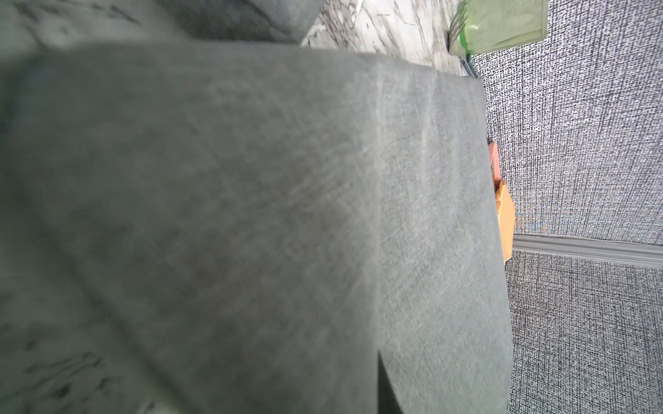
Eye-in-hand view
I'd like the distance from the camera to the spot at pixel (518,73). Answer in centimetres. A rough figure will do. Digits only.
42
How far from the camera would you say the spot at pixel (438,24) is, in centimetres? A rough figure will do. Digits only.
27
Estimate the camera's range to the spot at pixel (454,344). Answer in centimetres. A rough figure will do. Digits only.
14
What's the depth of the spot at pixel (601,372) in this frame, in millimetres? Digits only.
505
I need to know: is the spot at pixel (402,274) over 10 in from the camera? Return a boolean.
false
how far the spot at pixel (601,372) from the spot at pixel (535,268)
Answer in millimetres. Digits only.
242
